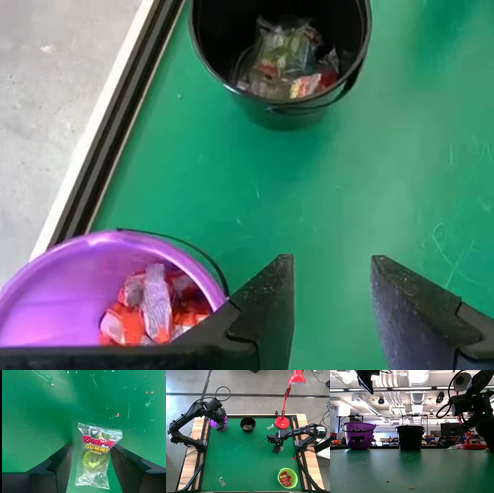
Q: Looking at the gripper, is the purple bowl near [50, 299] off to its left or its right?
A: Left.
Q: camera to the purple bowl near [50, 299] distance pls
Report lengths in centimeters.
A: 26.8 cm.
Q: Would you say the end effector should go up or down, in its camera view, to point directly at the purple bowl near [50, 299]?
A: Down.
